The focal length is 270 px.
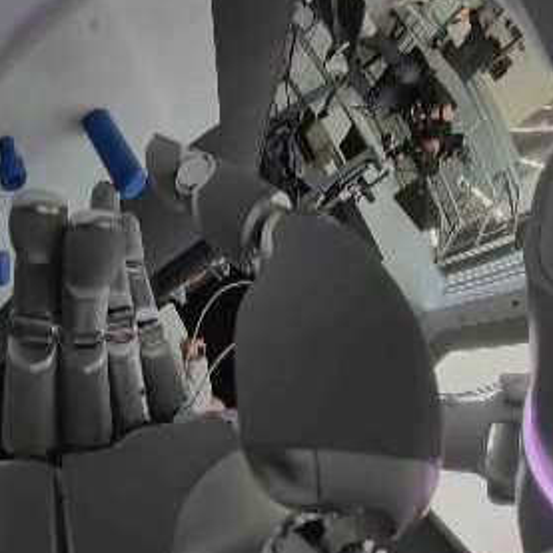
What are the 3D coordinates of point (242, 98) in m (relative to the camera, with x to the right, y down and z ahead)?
(-0.025, -0.127, 0.219)

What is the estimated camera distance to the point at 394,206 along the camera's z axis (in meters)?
2.981

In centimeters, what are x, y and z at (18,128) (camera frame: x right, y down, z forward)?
(-11.1, -5.5, 7.3)

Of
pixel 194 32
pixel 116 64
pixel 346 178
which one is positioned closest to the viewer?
pixel 116 64

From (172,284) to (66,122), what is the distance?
3.658 ft

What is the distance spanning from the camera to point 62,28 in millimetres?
59

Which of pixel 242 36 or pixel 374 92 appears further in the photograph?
pixel 374 92

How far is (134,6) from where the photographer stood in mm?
80

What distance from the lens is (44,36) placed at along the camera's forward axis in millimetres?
56

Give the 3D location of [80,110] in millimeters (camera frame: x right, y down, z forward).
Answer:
(-93, -68, 97)

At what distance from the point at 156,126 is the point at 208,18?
0.074m

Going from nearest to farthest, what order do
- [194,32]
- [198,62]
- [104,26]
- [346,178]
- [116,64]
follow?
[104,26] → [116,64] → [194,32] → [198,62] → [346,178]

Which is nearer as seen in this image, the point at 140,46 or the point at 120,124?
the point at 140,46

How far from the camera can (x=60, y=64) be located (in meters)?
0.070

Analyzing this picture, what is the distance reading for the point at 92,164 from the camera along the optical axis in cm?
13.8

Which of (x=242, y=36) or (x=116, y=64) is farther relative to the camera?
(x=242, y=36)

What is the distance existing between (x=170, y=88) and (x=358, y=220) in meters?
1.303

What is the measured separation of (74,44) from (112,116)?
2.07 inches

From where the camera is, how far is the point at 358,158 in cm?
117.6

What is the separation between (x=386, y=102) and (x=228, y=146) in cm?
237.1

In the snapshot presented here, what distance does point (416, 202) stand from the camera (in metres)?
2.734

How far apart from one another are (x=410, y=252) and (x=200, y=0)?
3384 millimetres

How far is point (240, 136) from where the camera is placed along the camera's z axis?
0.284 metres
